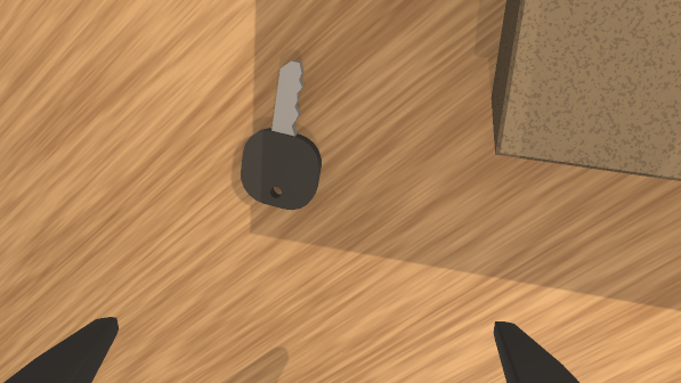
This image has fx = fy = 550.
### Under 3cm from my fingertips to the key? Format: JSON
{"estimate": false}

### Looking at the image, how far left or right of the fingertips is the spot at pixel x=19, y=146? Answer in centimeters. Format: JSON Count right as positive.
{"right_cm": -11.0}

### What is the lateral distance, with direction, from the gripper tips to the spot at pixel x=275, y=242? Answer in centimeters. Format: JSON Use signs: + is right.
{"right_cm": -1.7}

